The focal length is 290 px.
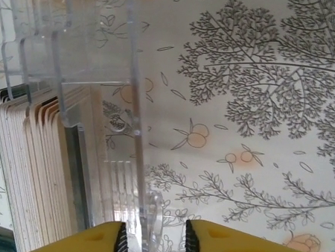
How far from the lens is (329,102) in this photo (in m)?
0.16

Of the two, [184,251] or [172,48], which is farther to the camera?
[184,251]

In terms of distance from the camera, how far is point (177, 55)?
6.41 inches

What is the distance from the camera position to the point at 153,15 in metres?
0.16

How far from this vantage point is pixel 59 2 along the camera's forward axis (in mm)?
164

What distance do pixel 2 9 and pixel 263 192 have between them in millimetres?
193

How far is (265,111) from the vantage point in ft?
0.54

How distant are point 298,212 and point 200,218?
0.191ft

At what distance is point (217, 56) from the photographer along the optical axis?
0.16 m

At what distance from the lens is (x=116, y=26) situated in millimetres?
164

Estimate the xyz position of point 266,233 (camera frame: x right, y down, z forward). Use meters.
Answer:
(0.061, 0.067, 0.183)

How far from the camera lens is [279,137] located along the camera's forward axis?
0.547ft

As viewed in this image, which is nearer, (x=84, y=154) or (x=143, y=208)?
(x=84, y=154)

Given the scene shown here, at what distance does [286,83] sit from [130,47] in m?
0.09

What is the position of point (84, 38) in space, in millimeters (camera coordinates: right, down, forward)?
(-49, -52, 168)

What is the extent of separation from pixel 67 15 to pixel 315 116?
151mm

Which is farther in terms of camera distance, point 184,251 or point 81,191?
point 184,251
